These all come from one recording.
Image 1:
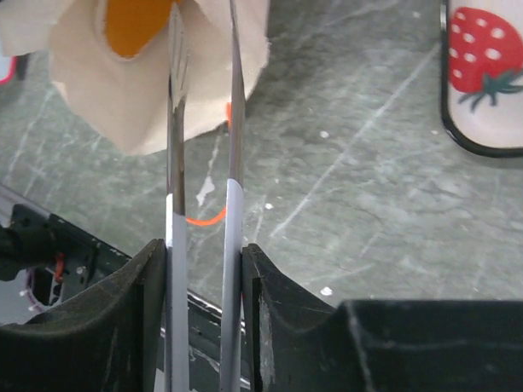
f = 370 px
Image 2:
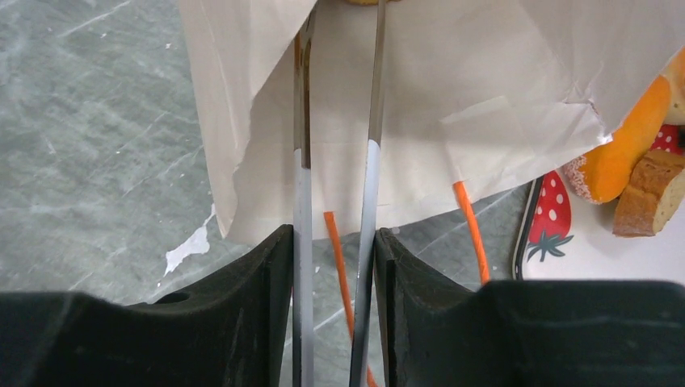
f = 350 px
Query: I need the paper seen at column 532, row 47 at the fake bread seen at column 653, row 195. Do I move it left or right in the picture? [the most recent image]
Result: Right.
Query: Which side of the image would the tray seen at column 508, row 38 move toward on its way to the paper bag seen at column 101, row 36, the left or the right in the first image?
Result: Left.
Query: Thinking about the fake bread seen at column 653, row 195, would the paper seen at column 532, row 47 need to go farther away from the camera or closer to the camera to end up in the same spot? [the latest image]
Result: Farther.
